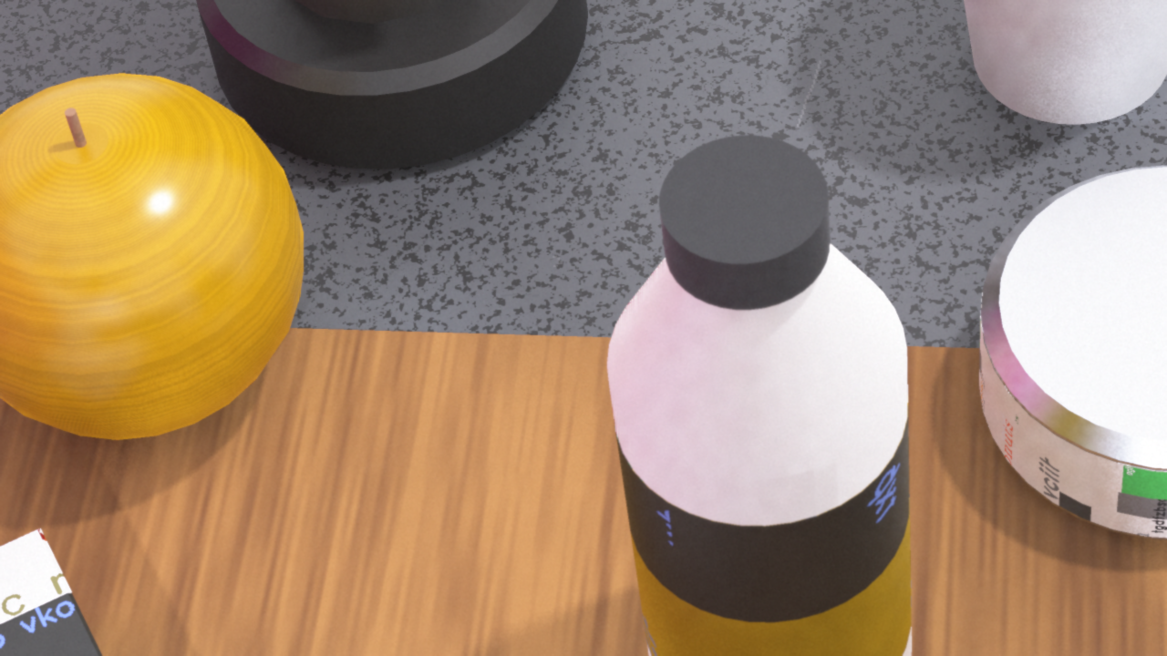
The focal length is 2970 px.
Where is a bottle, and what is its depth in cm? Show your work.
Position in the image: (762, 422)
Endpoints: (610, 398), (908, 394)
Size in pixels = sqrt((908 - 610)^2 + (398 - 394)^2) = 298 px
Actual size ≈ 5.6 cm
Distance = focal length * actual size / size in pixels = 2970 * 5.6 / 298 = 55.8 cm
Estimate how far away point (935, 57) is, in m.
0.749
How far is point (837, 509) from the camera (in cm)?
55.8
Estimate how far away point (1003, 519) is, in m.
0.660
